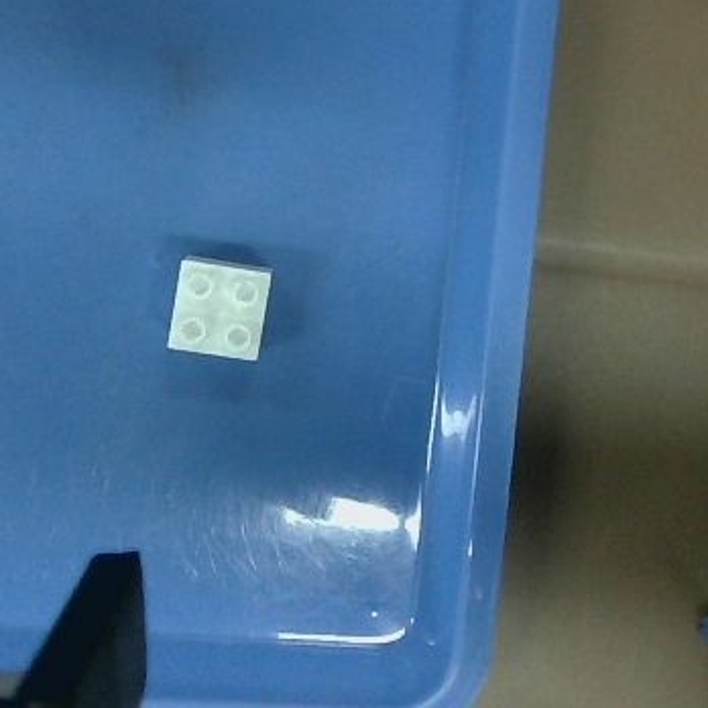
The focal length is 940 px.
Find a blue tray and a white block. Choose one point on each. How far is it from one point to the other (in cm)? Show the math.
Blue tray: pixel (102, 21), depth ~ 34.2 cm
White block: pixel (220, 302), depth ~ 33.2 cm
Difference in the image plane ~ 11.0 cm
Depth difference = 34.2 - 33.2 = 1.0 cm
Distance = sqrt(difference in the image plane**2 + depth difference**2) = sqrt(11.0**2 + 1.0**2) = 11.0 cm
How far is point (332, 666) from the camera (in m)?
0.35
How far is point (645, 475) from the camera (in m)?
0.37
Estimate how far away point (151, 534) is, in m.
0.36
